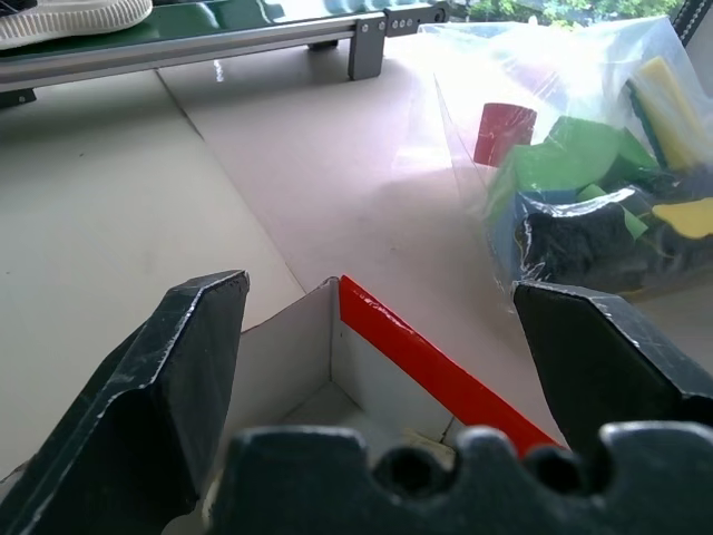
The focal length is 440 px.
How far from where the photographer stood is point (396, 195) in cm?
35.6

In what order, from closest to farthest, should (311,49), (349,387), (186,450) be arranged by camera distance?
(186,450) → (349,387) → (311,49)

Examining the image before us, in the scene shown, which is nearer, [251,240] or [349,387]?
[349,387]

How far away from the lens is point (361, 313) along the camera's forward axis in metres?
0.182

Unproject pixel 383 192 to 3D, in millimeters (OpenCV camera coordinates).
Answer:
(27, -61, 360)

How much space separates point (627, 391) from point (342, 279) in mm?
129

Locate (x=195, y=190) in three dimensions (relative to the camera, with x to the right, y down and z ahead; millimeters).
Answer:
(-121, -60, 342)

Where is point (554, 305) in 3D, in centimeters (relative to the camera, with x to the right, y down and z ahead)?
(4.0, 0.8, 8.5)

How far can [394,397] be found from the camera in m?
0.190

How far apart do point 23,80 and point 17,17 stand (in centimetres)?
4.3

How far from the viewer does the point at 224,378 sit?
83 millimetres

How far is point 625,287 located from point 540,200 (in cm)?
8.2

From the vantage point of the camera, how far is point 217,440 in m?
0.076

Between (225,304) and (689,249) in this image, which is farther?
(689,249)

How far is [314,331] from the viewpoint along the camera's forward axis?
0.643 feet

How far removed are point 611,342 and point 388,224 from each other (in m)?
0.265

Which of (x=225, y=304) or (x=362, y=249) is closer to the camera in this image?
(x=225, y=304)

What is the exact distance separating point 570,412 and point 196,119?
0.420 meters

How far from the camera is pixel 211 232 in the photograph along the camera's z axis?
1.007 ft

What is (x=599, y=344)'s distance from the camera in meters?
0.071

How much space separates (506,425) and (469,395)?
0.022 meters

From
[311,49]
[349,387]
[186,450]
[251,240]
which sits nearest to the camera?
[186,450]

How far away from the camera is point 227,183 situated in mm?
353
